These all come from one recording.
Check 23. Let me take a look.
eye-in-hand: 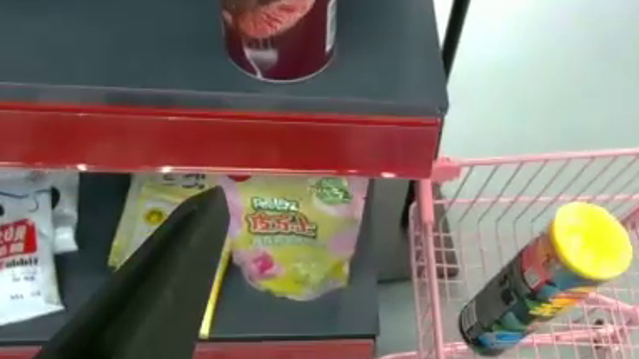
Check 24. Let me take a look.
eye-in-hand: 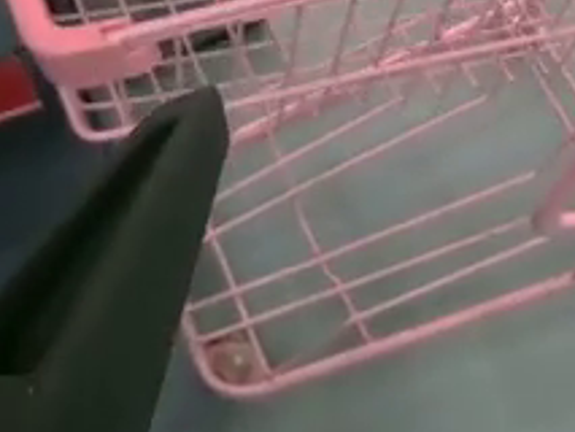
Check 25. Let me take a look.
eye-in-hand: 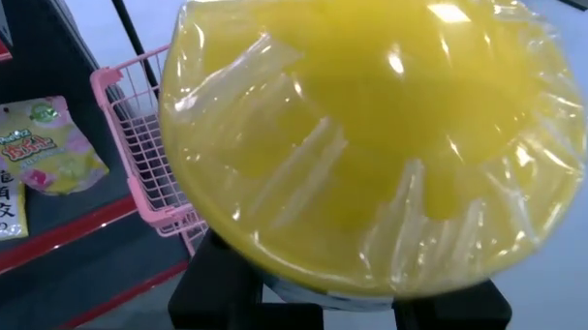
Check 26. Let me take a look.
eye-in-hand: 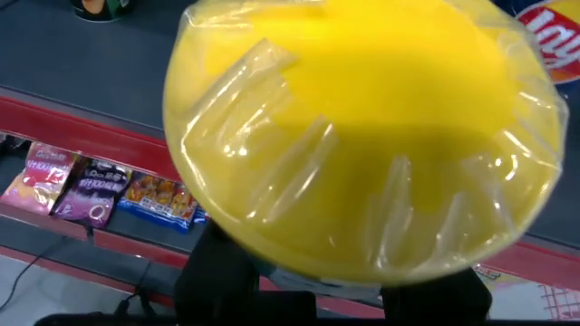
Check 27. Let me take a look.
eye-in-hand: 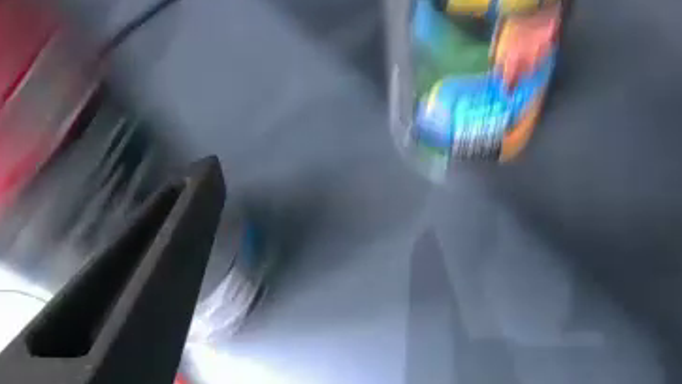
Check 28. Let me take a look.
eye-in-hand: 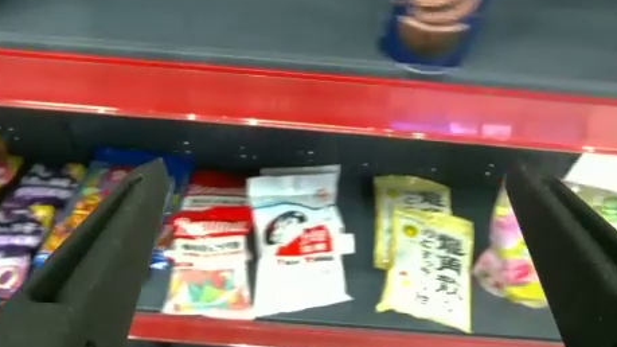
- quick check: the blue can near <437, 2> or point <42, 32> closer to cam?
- The blue can near <437, 2>
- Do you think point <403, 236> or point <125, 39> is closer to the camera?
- Point <125, 39>
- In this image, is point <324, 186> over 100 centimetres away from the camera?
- No
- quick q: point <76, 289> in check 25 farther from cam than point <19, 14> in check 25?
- Yes
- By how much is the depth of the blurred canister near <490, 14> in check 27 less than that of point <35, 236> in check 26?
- 78.8 centimetres
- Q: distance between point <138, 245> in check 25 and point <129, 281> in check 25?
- 10.5 centimetres
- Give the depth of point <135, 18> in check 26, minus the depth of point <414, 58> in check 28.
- 6.4 centimetres
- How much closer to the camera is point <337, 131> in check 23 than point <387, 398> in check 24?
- 73.4 centimetres
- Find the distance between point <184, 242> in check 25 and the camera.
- 101.0 centimetres
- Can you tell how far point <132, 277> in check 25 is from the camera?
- 95.4 centimetres
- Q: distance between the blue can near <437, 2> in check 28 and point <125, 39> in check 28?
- 21.9 centimetres
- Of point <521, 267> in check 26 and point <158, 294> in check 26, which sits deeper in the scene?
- Point <158, 294> in check 26
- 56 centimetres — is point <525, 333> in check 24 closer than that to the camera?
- No
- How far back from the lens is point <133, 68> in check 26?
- 32.3 centimetres
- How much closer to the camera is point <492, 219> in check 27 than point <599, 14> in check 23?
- 147.8 centimetres
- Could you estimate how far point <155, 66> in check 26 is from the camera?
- 32.9 centimetres
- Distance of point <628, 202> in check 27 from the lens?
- 25.3 centimetres
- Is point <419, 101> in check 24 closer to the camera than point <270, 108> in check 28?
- No
